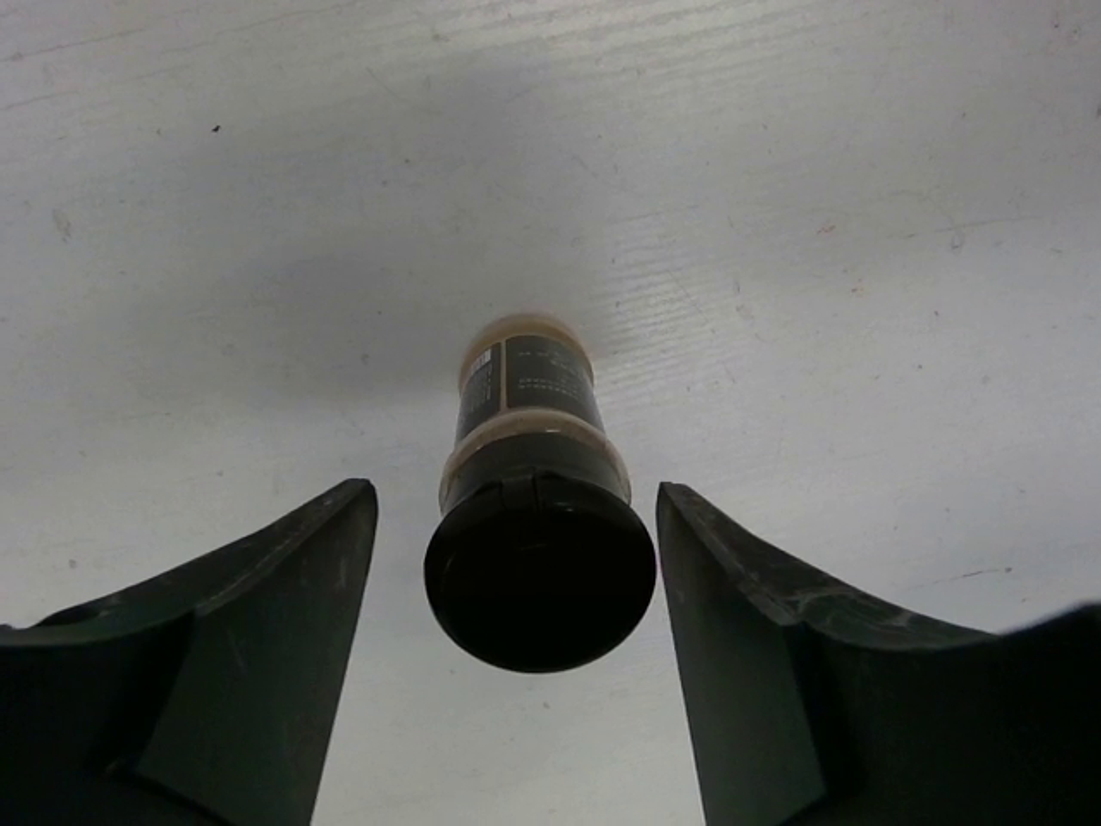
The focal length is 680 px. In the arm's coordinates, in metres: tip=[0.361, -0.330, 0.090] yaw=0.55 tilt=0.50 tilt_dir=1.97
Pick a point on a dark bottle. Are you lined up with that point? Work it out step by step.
Dark bottle: at (541, 568)
Where the gripper would land: (513, 495)
Offset right in the picture ≈ 0.004 m
Offset up in the picture ≈ 0.006 m, ignoring height (the point only appears below the landing spot because of the viewpoint)
Picture right, in the arm's axes = (cos(yaw), sin(yaw)) = (cos(0.55), sin(0.55)) = (0.853, 0.523)
Picture up, in the arm's axes = (-sin(yaw), cos(yaw)) = (-0.523, 0.853)
Move = offset right × picture right + offset up × picture up = 0.004 × (0.853, 0.523) + 0.006 × (-0.523, 0.853) = (0.000, 0.007) m
New position = tip + move = (0.361, -0.330) + (0.000, 0.007) = (0.361, -0.323) m
Length of the move = √(0.000² + 0.007²) = 0.007 m
Lined up (within 0.02 m)? 0.007 < 0.02, so yes
